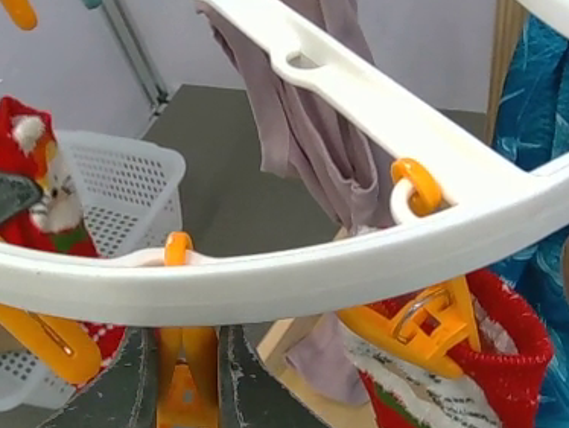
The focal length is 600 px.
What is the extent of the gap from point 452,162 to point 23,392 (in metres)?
0.530

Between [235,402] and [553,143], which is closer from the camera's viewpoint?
[235,402]

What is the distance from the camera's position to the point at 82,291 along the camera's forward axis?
0.113m

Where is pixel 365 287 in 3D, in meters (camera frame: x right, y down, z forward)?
(0.015, 0.014, 0.115)

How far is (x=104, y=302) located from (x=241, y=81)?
834 millimetres

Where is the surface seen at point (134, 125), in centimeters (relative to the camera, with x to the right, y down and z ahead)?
(-25.0, -14.6, 97.9)

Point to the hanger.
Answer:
(225, 277)

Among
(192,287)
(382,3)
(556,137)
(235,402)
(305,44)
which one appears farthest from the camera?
(382,3)

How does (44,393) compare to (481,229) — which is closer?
(481,229)

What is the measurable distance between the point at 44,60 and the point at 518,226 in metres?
0.803

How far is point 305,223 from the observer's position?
2.384 feet

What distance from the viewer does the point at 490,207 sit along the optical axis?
0.117m

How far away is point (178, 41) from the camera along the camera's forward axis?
90.2cm

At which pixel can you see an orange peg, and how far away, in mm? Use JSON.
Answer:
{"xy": [184, 404], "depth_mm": 126}

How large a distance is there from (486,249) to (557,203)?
1.7cm

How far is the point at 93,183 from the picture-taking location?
0.810m

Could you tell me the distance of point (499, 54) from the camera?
0.520m

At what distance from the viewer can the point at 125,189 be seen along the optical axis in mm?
780

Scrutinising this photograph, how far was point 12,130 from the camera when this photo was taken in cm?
29.8
